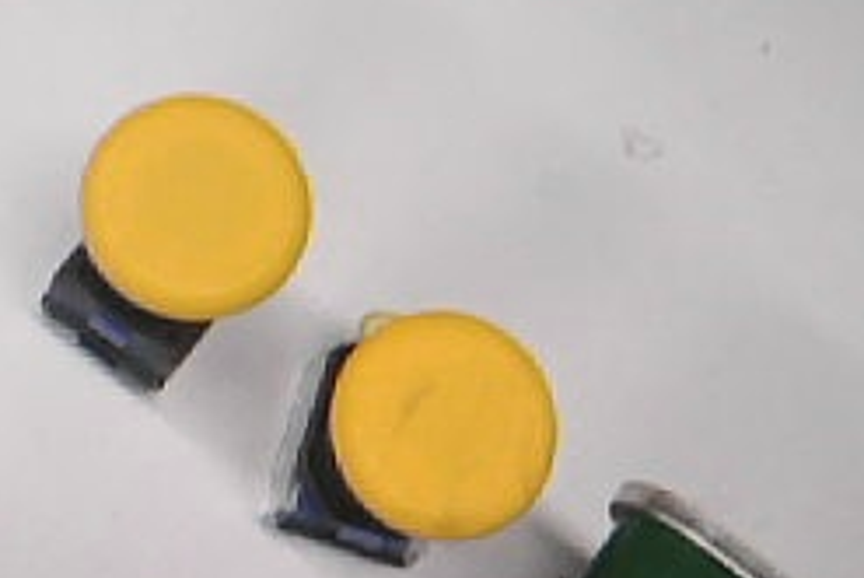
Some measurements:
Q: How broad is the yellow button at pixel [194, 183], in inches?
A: 1.5 inches.
